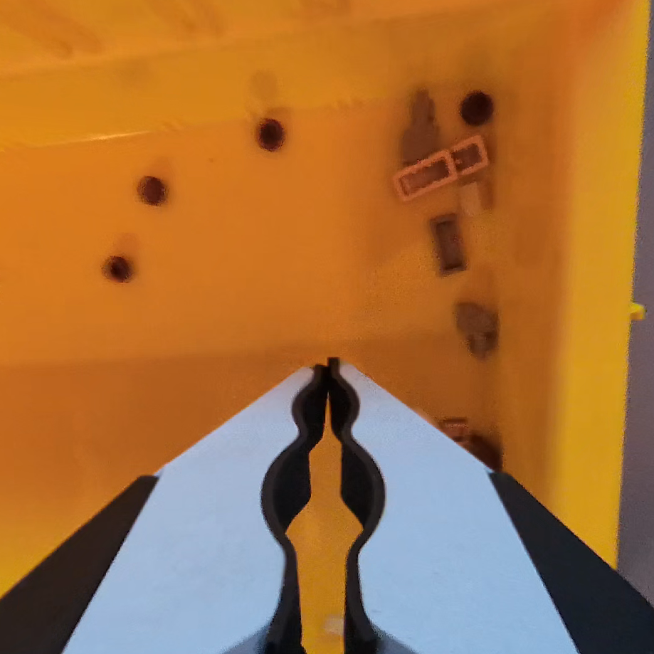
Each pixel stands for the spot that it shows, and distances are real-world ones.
Operator: distance between the spot at pixel [498, 457] and the spot at pixel [346, 203]? Use a full sentence.
Robot: The real-world distance between the spot at pixel [498, 457] and the spot at pixel [346, 203] is approximately 0.09 m.
Operator: Can you tell how far the spot at pixel [549, 256] is from the camera? Use a full sentence.
Robot: The spot at pixel [549, 256] is at a depth of 0.12 m.
Operator: Give me the range from the camera to the spot at pixel [634, 356]. Use a full sentence.
Robot: The distance between the lens and the spot at pixel [634, 356] is 0.17 m.
Operator: Let me know the depth of the spot at pixel [346, 203]. Use a full sentence.
Robot: From where the picture was taken, the spot at pixel [346, 203] is about 0.17 m away.
Operator: Estimate depth: the spot at pixel [193, 18]. Use a full sentence.
Robot: The spot at pixel [193, 18] is at a depth of 0.11 m.
Operator: how far is it the spot at pixel [193, 18] to the spot at pixel [633, 403]
Use a full sentence.
Robot: Between the spot at pixel [193, 18] and the spot at pixel [633, 403], the distance is 0.15 m.
Operator: What distance separates the spot at pixel [633, 403] from the camera? Use a full sentence.
Robot: The camera sees the spot at pixel [633, 403] at a depth of 0.17 m.
Operator: Quick one: depth of the spot at pixel [498, 457]? Use a full sentence.
Robot: Along the camera's viewing axis, the spot at pixel [498, 457] is 0.17 m out.
